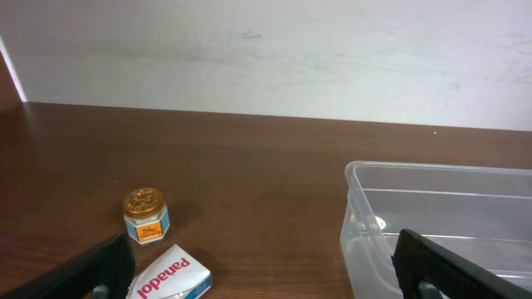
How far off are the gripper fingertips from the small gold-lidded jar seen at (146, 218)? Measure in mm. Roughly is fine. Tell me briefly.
My estimate: 217 millimeters.
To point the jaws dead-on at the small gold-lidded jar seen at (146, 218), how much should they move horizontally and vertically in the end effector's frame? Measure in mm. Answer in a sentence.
Shift 121 millimeters left and 110 millimeters down.
